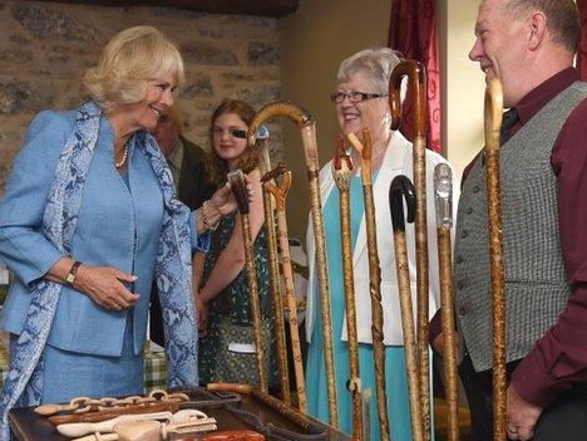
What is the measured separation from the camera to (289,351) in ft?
11.1

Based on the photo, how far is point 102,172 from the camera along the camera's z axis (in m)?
1.93

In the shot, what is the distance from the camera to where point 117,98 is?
6.38ft

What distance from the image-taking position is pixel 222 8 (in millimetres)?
5071

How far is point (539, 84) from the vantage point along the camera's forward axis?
5.00ft

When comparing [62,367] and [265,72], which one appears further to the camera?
[265,72]

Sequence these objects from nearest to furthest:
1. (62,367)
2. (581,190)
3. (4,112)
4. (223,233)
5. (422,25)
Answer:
1. (581,190)
2. (62,367)
3. (223,233)
4. (422,25)
5. (4,112)

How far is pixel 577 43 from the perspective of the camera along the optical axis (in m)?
1.55

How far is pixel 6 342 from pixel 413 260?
1405 mm

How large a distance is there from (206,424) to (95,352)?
0.64 metres

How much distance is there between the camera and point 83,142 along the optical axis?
1.90 meters

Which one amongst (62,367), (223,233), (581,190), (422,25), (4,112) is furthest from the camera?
(4,112)

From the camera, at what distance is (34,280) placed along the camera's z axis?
6.10ft

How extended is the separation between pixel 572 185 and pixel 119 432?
31.1 inches

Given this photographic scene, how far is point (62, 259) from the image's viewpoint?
184 cm

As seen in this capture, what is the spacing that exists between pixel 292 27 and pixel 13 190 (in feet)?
11.5

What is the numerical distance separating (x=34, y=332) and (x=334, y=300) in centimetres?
72

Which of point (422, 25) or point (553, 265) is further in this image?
point (422, 25)

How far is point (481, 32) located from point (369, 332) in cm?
82

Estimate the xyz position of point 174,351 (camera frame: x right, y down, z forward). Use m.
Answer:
(-0.28, 0.31, 2.08)

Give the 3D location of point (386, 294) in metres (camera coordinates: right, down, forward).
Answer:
(0.22, 0.18, 2.07)

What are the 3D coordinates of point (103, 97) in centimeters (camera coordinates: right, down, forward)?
(-43, -28, 196)

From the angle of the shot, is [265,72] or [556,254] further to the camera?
[265,72]
